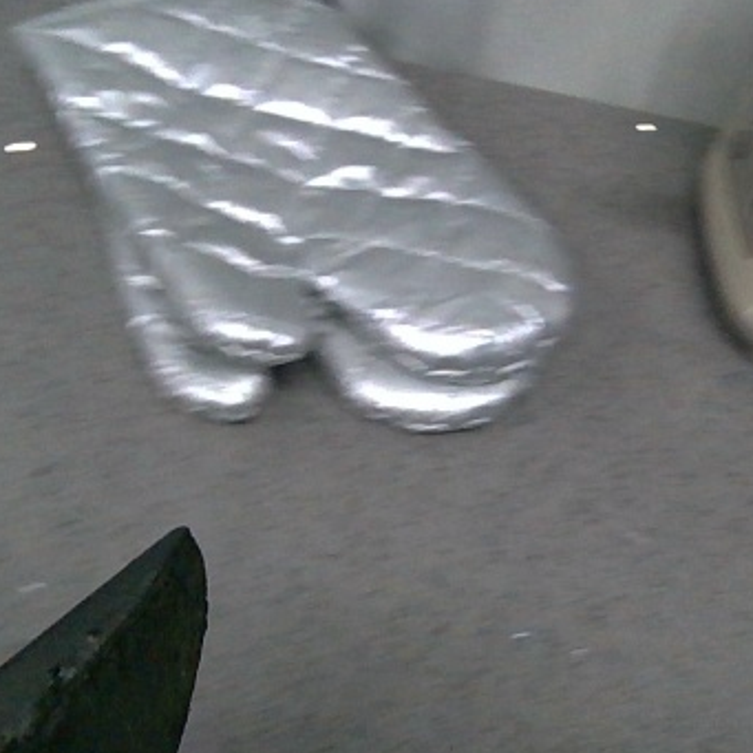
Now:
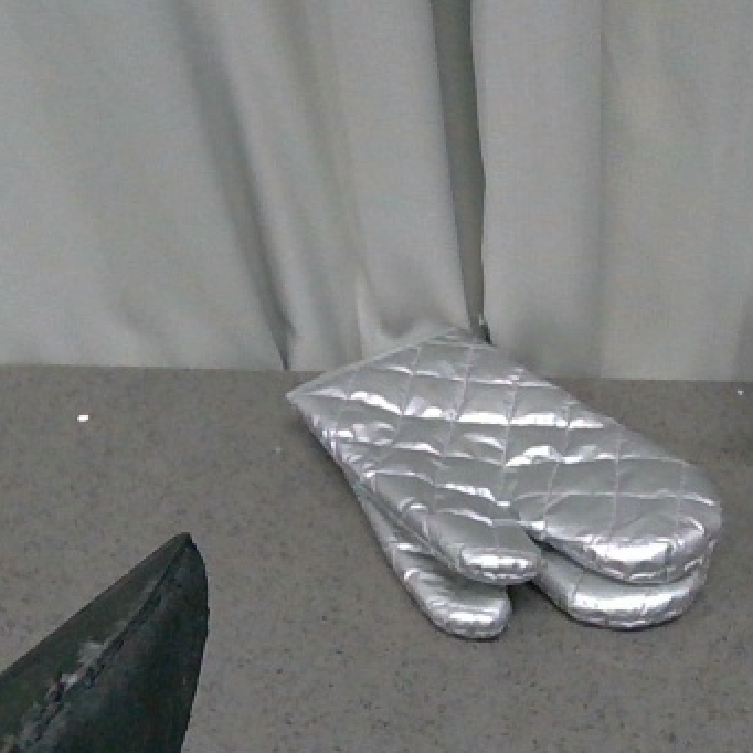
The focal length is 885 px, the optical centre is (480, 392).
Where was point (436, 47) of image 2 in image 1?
out of view
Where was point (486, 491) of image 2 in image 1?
[270, 218]
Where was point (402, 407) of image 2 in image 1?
[182, 75]
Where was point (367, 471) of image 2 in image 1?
[105, 165]
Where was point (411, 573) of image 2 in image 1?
[139, 321]
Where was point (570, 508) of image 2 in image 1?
[372, 266]
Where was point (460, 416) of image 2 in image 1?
[261, 102]
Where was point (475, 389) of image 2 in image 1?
[291, 67]
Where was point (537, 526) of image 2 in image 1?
[324, 283]
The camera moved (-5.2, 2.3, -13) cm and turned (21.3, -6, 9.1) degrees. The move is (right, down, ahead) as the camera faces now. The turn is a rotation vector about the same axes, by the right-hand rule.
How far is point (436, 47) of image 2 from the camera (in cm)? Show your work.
In image 1: out of view, so can't triangulate
Depth by eye ≈ 54.9 cm
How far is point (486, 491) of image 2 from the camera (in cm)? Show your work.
In image 1: (270, 218)
Lens distortion: small
Without the rotation = (270, 218) rotated by (-21.3, 6, -9.1) degrees = (368, 578)
Parallax in x = 368 - 486 = -118 px
Pixels from centre = 368 - 480 = -112 px
Depth = (focal length × move right - pixels from centre × move ahead) / parallax = (885 × (-5.2) - (-112) × (-13)) / (-118) = (-4602 - 1456) / (-118) = -6058 / (-118) = 51.3 cm
